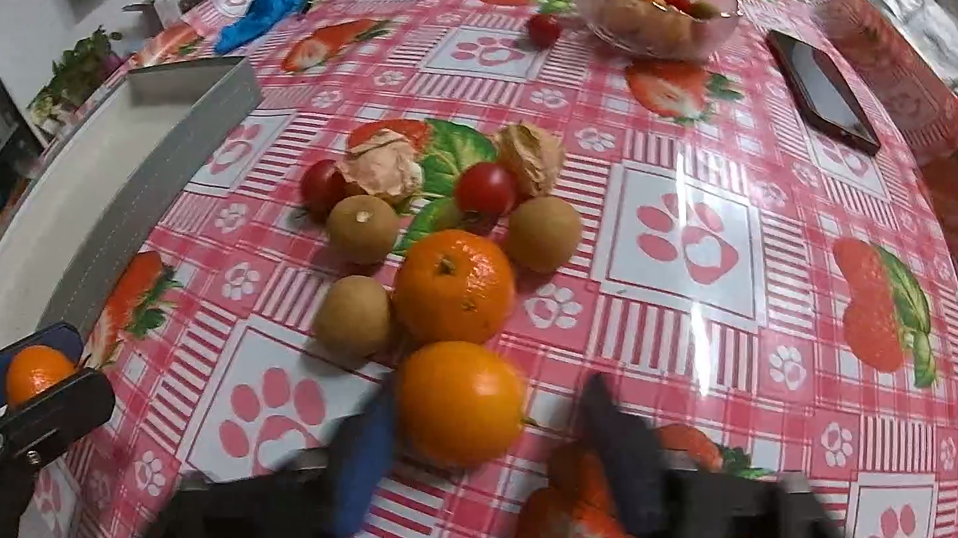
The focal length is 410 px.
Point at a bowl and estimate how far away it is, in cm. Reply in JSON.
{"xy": [621, 18], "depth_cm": 21.1}
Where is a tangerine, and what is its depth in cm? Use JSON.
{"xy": [452, 290], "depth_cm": 11.3}
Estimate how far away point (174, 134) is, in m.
0.163
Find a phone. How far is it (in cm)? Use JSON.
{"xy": [817, 81], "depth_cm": 22.0}
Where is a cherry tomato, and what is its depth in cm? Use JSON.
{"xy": [485, 188], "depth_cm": 14.7}
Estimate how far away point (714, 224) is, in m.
0.157
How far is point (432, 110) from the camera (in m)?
0.201
